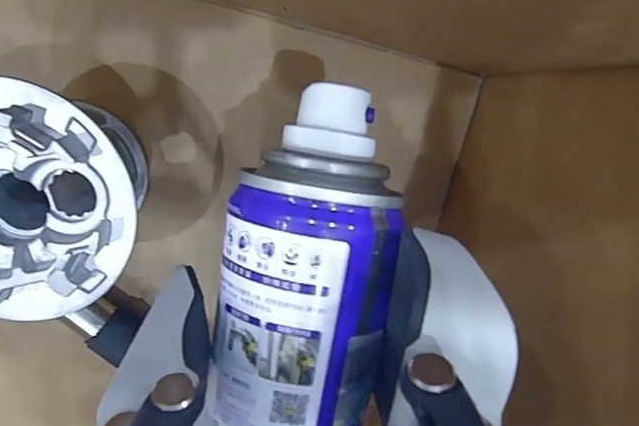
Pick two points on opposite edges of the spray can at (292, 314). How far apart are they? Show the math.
True size: about 3.8 cm
Edge pixels: (219, 302), (383, 331)
Size in the image = sqrt((383 - 219)^2 + (331 - 302)^2) = 167 px
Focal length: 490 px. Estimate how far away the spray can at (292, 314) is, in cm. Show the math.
Distance from the camera = focal length * true size / size in the image = 490 * 3.8 / 167 = 11.1 cm
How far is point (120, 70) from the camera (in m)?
0.149
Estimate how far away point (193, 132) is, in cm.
15.8
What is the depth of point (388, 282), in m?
0.112
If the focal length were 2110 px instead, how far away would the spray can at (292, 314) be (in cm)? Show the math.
Distance from the camera = focal length * true size / size in the image = 2110 * 3.8 / 167 = 48.0 cm
